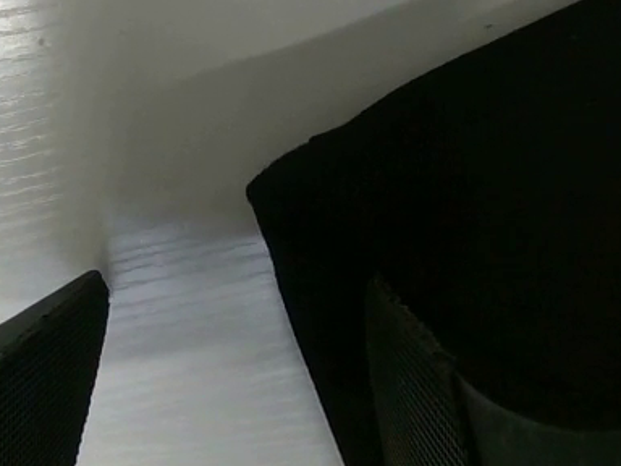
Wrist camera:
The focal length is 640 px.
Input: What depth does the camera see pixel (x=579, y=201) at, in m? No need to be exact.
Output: Looks like 0.15 m.
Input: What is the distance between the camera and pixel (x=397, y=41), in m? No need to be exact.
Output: 0.13 m or so.
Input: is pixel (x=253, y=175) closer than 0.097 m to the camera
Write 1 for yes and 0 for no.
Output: 0
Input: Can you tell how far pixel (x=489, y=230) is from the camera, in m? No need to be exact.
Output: Approximately 0.15 m.
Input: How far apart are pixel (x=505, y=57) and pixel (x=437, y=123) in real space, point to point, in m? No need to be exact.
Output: Estimated: 0.02 m.
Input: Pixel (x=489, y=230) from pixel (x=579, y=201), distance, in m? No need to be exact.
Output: 0.02 m or so.
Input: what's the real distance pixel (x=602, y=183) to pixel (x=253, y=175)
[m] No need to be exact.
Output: Roughly 0.08 m.
